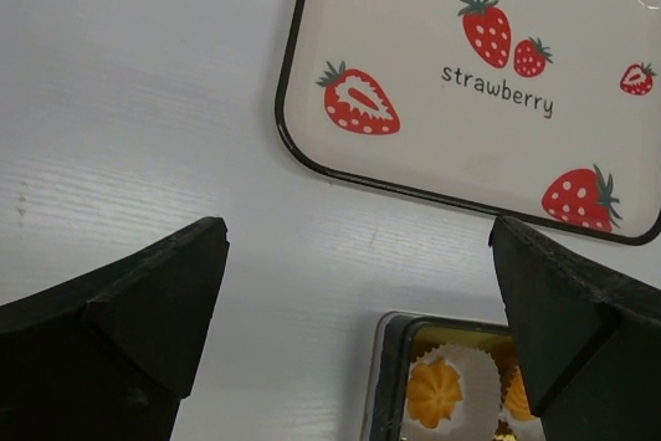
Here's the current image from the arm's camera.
Which is nearer to the fingers' tips: the printed strawberry seen at (358, 107) or the white strawberry-printed tray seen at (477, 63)? Tell me briefly.
closer: the printed strawberry
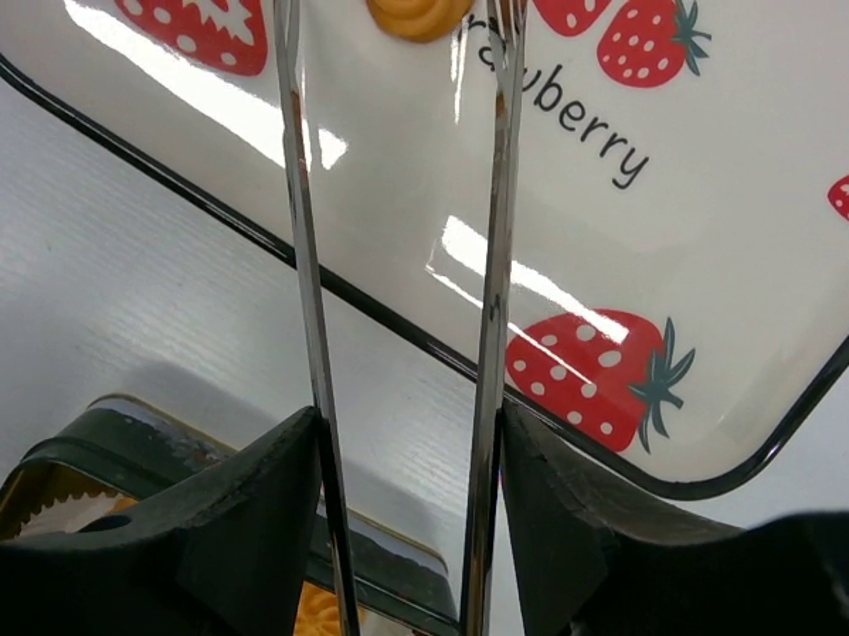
Which is nearer to the fingers' tips: the white strawberry-printed tray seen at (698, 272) or the printed strawberry seen at (600, 368)? Tell me briefly.
closer: the printed strawberry
